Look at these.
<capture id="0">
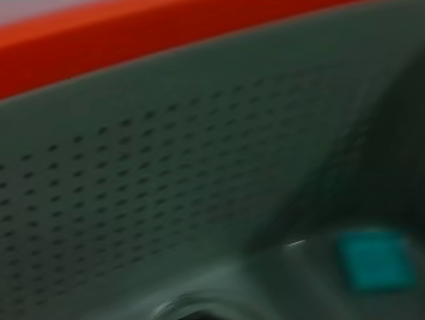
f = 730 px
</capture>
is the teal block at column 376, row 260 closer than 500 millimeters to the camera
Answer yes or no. yes
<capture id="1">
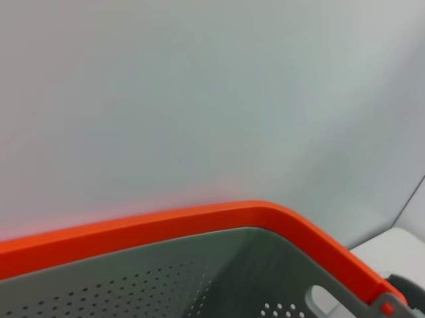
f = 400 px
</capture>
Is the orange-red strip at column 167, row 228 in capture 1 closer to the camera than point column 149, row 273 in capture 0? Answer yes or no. yes
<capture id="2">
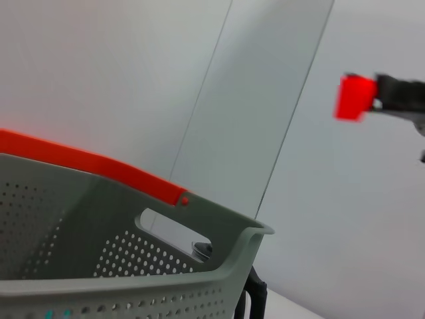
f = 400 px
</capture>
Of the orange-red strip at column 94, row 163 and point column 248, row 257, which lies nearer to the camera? point column 248, row 257
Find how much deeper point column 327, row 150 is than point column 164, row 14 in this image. 372 millimeters
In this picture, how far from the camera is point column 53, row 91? 438 millimeters
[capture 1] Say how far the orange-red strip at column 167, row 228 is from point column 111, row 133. 96 millimeters
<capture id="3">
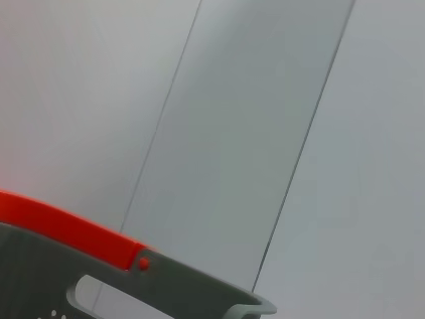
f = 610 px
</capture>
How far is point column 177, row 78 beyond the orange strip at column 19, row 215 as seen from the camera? 164 millimeters
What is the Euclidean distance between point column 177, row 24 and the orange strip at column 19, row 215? 256 millimeters
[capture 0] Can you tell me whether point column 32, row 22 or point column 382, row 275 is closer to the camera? point column 32, row 22
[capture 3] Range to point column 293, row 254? 941 millimeters
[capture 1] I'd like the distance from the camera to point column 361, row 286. 315 millimeters
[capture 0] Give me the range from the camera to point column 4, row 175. 250 millimeters
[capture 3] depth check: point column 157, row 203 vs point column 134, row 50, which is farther point column 157, row 203
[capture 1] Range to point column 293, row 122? 346 millimeters
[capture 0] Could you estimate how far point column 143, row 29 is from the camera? 240 millimeters
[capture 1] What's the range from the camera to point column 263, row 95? 300 millimeters
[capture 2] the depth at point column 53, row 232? 465 millimeters
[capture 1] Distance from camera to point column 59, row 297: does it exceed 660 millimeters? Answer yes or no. no
